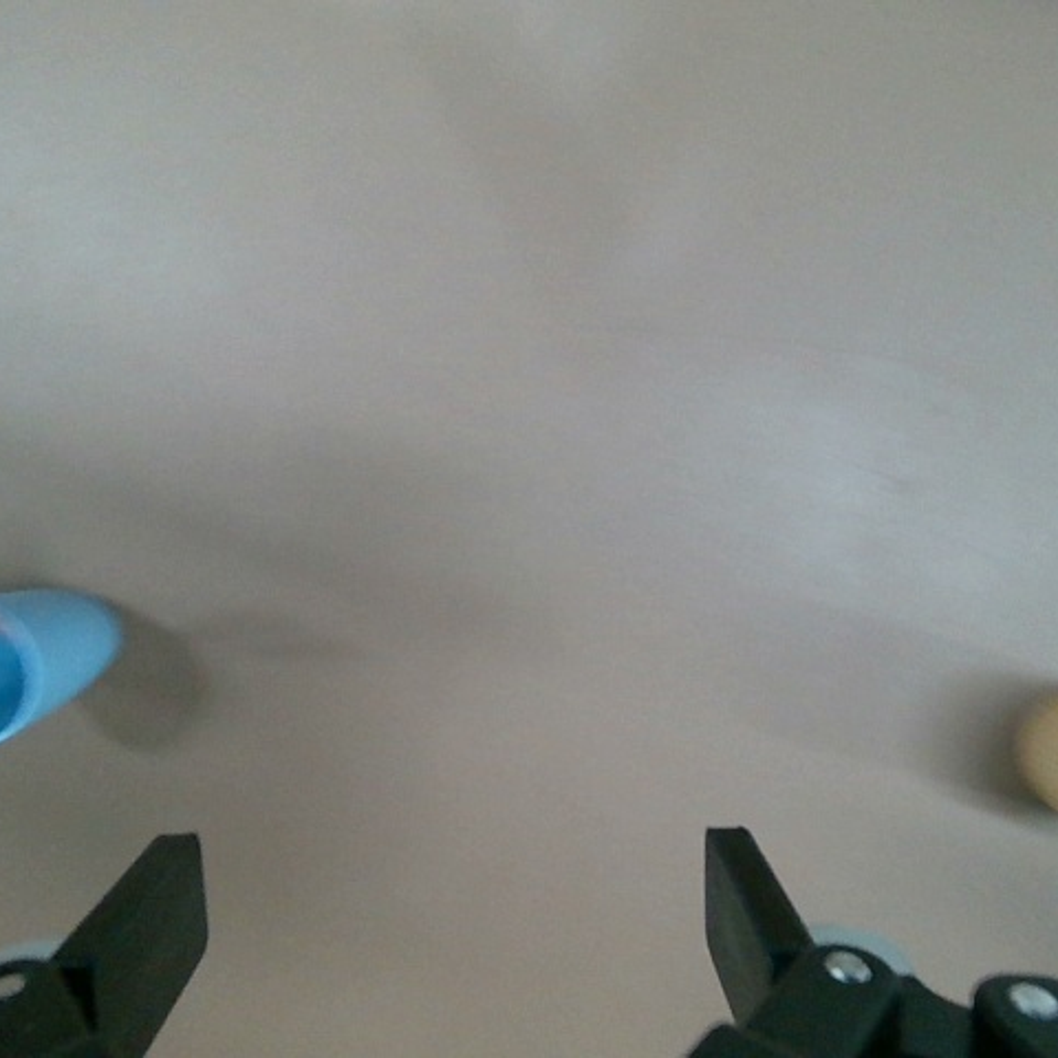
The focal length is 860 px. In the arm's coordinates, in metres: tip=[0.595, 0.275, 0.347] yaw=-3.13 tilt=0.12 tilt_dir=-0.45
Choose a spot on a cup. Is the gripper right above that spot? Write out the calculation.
Cup: at (1, 662)
Spot straight below the gripper: (551, 595)
Gap right in the picture ≈ -0.315 m
Gap up in the picture ≈ -0.032 m
Picture right, in the arm's axes = (cos(yaw), sin(yaw)) = (cos(-3.13), sin(-3.13)) = (-1.000, -0.012)
Picture up, in the arm's axes = (-sin(yaw), cos(yaw)) = (0.012, -1.000)
Move = gap right × picture right + gap up × picture up = -0.315 × (-1.000, -0.012) + (-0.032) × (0.012, -1.000) = (0.315, 0.036) m
Target = tip + move = (0.595, 0.275) + (0.315, 0.036) = (0.910, 0.311) m
Distance to move = √(0.315² + 0.036²) = 0.317 m
Lined up (within 0.02 m)? 0.317 ≥ 0.02, so no
